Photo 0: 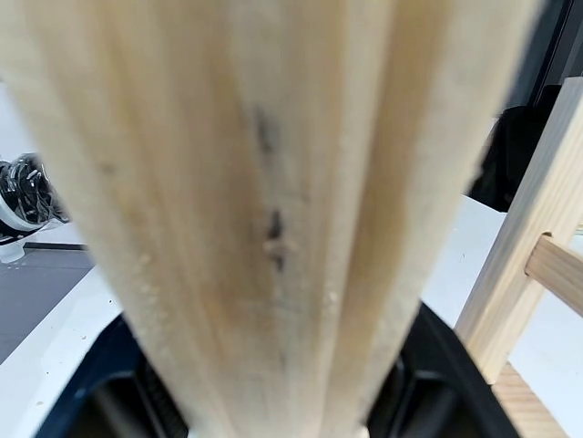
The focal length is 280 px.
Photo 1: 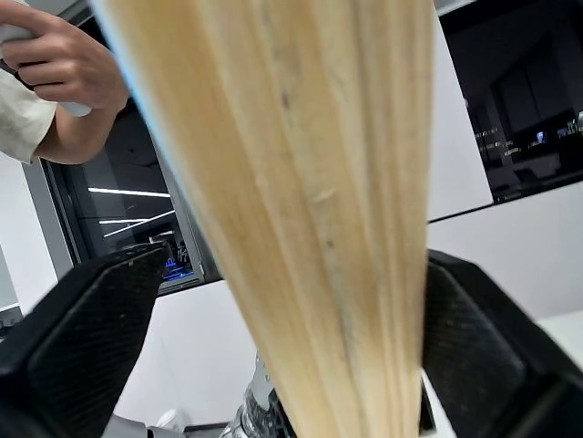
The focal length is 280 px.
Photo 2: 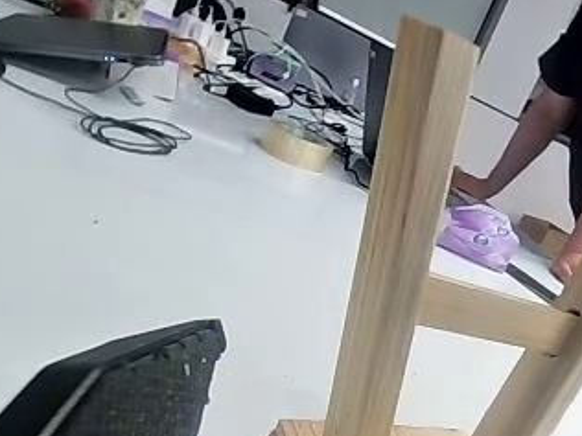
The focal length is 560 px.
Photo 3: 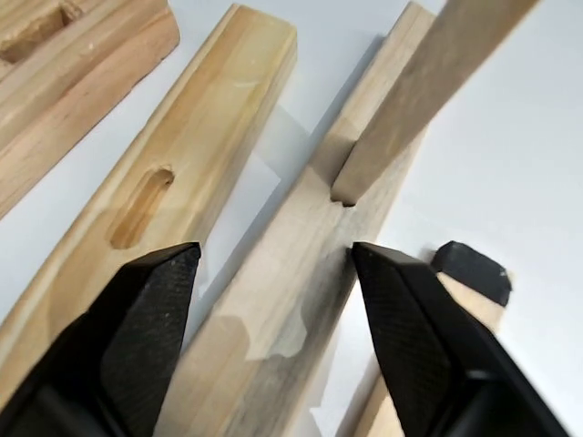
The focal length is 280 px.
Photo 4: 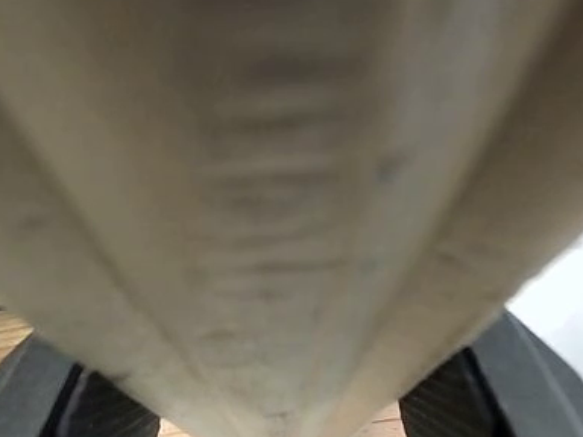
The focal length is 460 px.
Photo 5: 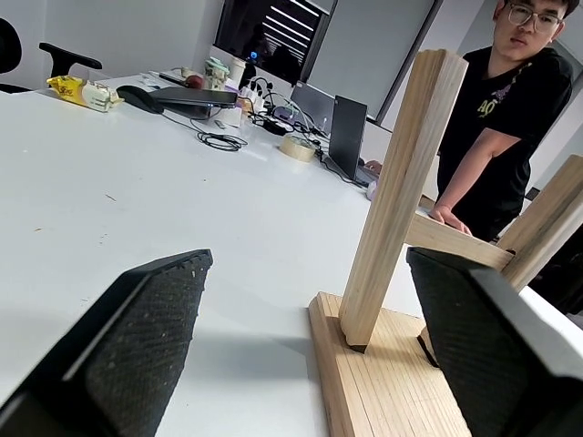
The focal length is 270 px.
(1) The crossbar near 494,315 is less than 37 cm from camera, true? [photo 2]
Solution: yes
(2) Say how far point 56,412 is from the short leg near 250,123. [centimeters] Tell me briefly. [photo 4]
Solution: Close to 4.4 cm.
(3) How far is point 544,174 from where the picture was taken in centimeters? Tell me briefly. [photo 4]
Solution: About 4.2 cm from the camera.
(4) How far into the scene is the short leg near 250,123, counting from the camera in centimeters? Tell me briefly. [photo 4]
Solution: Estimated at 3.7 cm.
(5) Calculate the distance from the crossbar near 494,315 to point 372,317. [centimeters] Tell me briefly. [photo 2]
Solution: Just about 7.4 cm.
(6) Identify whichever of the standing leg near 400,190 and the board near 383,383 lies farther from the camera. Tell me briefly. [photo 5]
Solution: The board is more distant.
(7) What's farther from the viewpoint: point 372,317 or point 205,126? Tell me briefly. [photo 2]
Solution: point 205,126
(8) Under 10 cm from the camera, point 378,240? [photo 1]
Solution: yes
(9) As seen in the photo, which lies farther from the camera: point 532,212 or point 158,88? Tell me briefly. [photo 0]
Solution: That would be point 532,212.
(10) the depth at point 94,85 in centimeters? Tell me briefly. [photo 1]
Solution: About 31.5 cm.
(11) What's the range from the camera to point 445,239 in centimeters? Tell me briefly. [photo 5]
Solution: 18.9 cm, roughly.
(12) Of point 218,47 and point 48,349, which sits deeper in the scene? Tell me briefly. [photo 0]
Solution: Point 48,349 sits farther back.
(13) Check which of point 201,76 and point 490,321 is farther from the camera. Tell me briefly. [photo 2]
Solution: Point 201,76, I'd say.
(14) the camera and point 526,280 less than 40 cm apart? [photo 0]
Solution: yes
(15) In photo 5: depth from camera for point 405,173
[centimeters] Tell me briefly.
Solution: Depth: 17.6 cm.
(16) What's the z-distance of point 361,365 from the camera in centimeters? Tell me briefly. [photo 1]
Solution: Maybe 7.4 cm.
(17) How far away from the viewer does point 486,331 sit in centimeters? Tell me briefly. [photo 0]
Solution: Roughly 20.8 cm.
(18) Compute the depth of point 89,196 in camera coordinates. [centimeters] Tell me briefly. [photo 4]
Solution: Somewhere near 4.0 cm.
